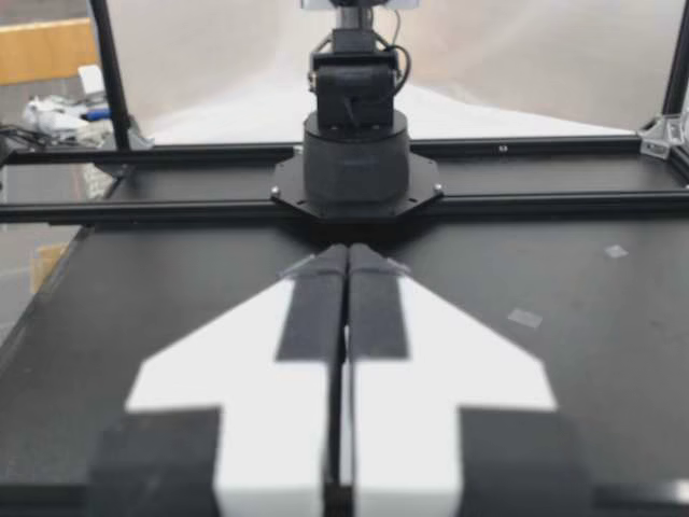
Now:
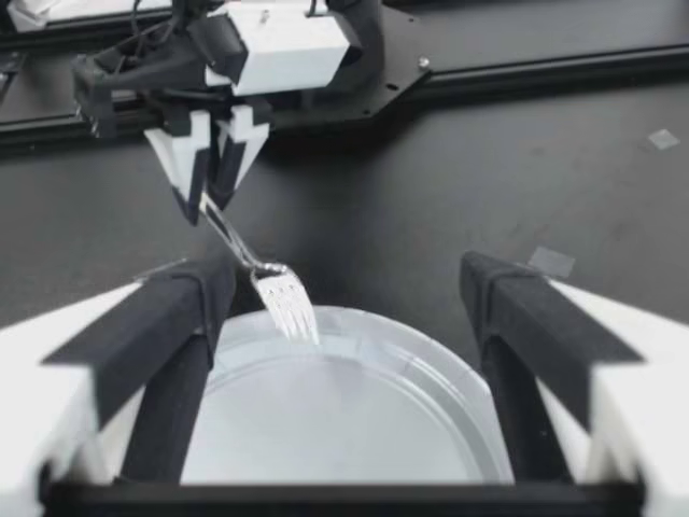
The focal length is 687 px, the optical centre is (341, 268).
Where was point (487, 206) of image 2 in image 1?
[479, 282]
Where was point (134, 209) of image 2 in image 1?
[209, 265]
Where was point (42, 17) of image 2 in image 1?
[150, 141]
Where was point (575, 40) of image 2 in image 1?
[554, 187]
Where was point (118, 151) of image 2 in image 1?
[200, 230]
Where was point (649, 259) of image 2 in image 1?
[599, 322]
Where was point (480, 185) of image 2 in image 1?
[475, 269]
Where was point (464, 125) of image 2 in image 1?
[466, 233]
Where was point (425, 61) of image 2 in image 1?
[439, 186]
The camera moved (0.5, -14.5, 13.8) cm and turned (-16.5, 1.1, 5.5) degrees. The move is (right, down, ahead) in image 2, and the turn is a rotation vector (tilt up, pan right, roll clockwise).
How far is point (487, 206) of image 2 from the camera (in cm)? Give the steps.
In image 1: (479, 282)
Lens distortion: small
Without the rotation = (479, 282) rotated by (16.5, -1.1, -5.5) degrees = (461, 67)
Shift in y = 67 - 206 = -139 px
Pixels from centre = 67 - 268 = -201 px
Depth = (focal length · move down - pixels from centre · move ahead) / shift = (687 · (-14.5) - (-201) · 13.8) / (-139) = (-9961.5 - (-2773.8)) / (-139) = -7187.7 / (-139) = 51.7 cm
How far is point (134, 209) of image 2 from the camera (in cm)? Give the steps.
In image 1: (209, 265)
Lens distortion: small
Without the rotation = (209, 265) rotated by (16.5, -1.1, -5.5) degrees = (180, 75)
Shift in y = 75 - 209 = -134 px
Pixels from centre = 75 - 268 = -193 px
Depth = (focal length · move down - pixels from centre · move ahead) / shift = (687 · (-14.5) - (-193) · 13.8) / (-134) = (-9961.5 - (-2663.4)) / (-134) = -7298.1 / (-134) = 54.5 cm
